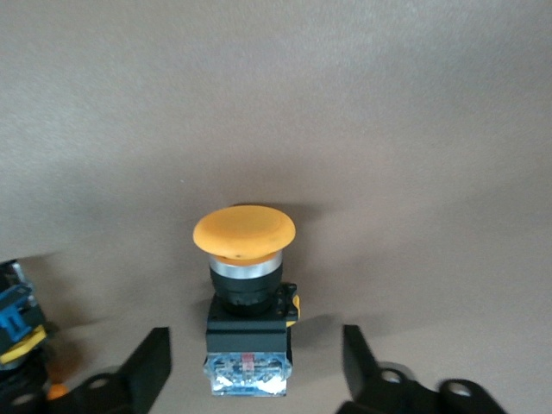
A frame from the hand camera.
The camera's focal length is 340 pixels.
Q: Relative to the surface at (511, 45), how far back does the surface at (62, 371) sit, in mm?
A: My estimate is 46 millimetres.
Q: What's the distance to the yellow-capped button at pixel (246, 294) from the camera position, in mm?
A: It's 126 millimetres away.
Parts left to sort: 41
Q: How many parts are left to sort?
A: There are 41 parts left to sort.
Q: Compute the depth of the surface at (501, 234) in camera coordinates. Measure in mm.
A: 147 millimetres, roughly.
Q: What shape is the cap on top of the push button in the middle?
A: Round, like a mushroom
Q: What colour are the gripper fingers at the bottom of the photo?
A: Black
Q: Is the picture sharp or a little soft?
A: A little soft
